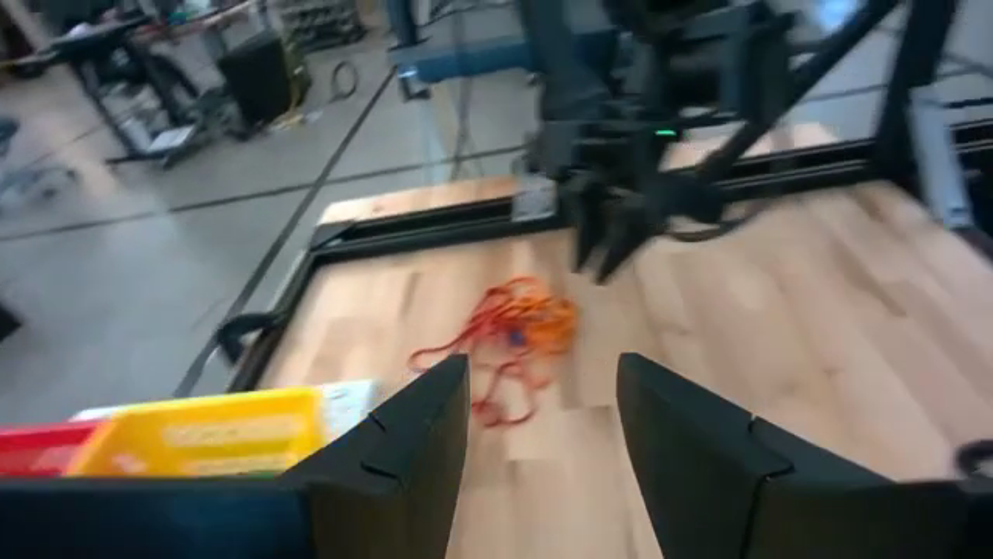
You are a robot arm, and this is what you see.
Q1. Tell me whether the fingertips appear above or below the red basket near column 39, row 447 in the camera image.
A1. The fingertips appear above the red basket near column 39, row 447 in the camera image.

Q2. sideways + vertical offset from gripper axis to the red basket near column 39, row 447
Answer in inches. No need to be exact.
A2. It's 10 inches to the left and 4 inches down in the gripper's frame.

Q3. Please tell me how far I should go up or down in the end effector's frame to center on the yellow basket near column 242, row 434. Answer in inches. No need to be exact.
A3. The gripper should go 4 inches down.

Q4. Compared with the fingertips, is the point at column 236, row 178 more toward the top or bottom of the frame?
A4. The point at column 236, row 178 is nearer the top of the frame than the fingertips.

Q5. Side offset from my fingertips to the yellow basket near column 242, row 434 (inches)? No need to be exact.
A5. 5 inches to the left, approximately.

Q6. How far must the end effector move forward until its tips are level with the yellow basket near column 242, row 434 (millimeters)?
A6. Around 106 millimeters to go.

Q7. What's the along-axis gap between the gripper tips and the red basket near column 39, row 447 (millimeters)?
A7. 110 millimeters.

